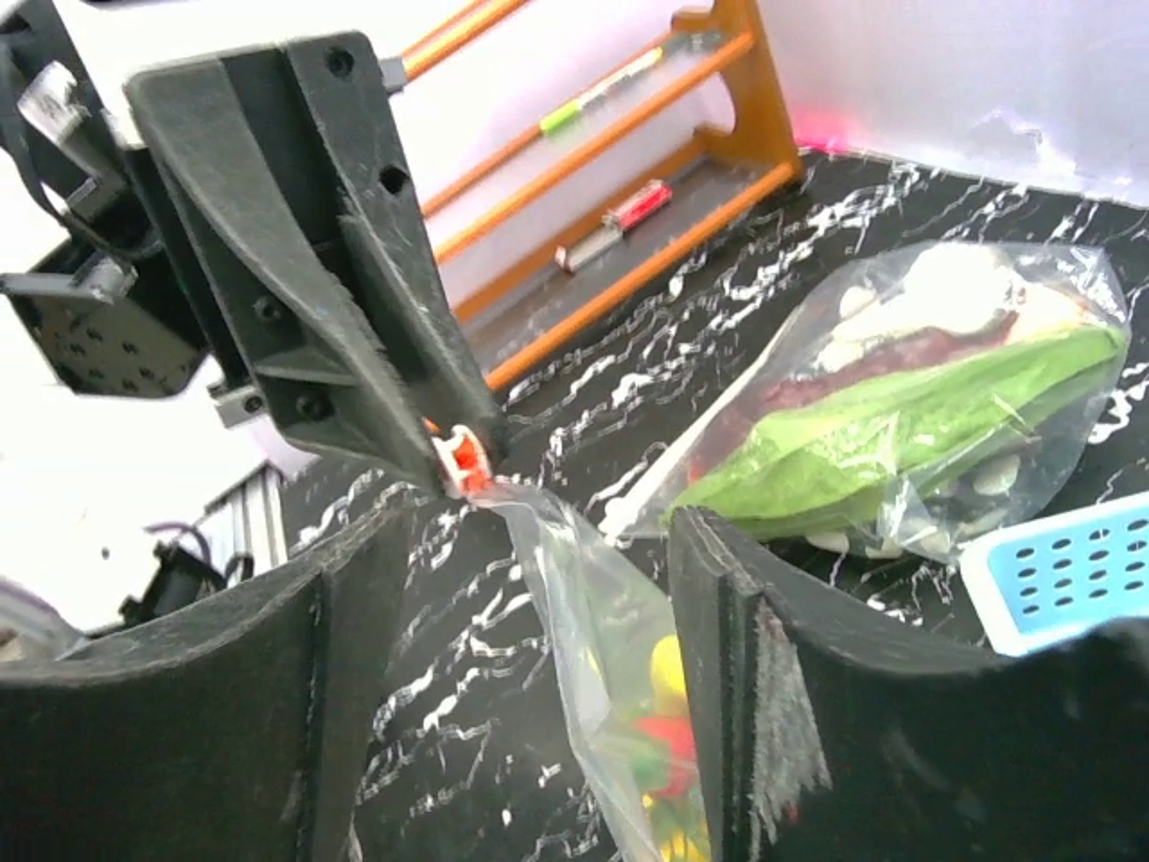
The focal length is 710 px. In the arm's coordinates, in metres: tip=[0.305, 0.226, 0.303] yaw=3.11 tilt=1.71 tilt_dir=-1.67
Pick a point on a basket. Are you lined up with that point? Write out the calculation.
Basket: pixel (1047, 579)
Going straight down, the gripper lands: below the picture
Error right in the picture ≈ 0.142 m
Error up in the picture ≈ 0.093 m
Picture right, in the arm's axes = (cos(yaw), sin(yaw)) = (cos(3.11), sin(3.11)) = (-1.000, 0.032)
Picture up, in the arm's axes = (-sin(yaw), cos(yaw)) = (-0.032, -1.000)
Move = error right × picture right + error up × picture up = 0.142 × (-1.000, 0.032) + 0.093 × (-0.032, -1.000) = (-0.145, -0.088) m
New position = tip + move = (0.305, 0.226) + (-0.145, -0.088) = (0.160, 0.138) m
Length of the move = √((-0.145)² + (-0.088)²) = 0.170 m
Lined up (within 0.02 m)? 0.170 ≥ 0.02, so no
